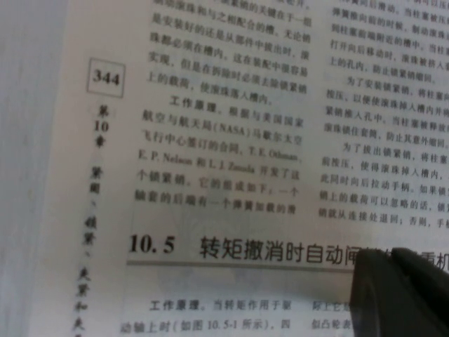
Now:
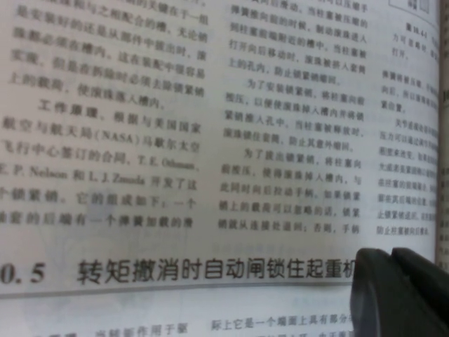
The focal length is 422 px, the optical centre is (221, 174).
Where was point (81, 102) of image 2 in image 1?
[203, 98]
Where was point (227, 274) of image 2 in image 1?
[327, 259]
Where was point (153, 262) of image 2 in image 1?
[262, 243]
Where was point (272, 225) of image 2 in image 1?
[369, 216]
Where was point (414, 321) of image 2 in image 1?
on the gripper
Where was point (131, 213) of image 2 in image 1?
[243, 198]
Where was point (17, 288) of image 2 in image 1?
[153, 257]
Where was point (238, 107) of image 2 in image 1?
[338, 103]
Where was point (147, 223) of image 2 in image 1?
[256, 208]
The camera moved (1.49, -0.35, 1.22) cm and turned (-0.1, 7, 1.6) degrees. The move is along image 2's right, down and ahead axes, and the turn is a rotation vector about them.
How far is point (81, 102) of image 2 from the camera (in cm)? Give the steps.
Match in image 1: (203, 98)
Lens distortion: small
Without the rotation = (203, 98) rotated by (0.1, -7, -1.6) degrees = (149, 98)
Shift in x = 149 - 81 = 68 px
Pixels from centre = 149 - 221 = -72 px
Depth = (focal length × move right - pixels from centre × move ahead) / shift = (422 × 1.49 - (-72) × 1.22) / 68 = (628.78 - (-87.84)) / 68 = 716.62 / 68 = 10.5 cm
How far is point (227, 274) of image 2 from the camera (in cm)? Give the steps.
Match in image 1: (327, 259)
Lens distortion: small
Without the rotation = (327, 259) rotated by (0.1, -7, -1.6) degrees = (276, 254)
Shift in x = 276 - 227 = 49 px
Pixels from centre = 276 - 221 = 55 px
Depth = (focal length × move right - pixels from centre × move ahead) / shift = (422 × 1.49 - 55 × 1.22) / 49 = (628.78 - 67.1) / 49 = 561.68 / 49 = 11.5 cm
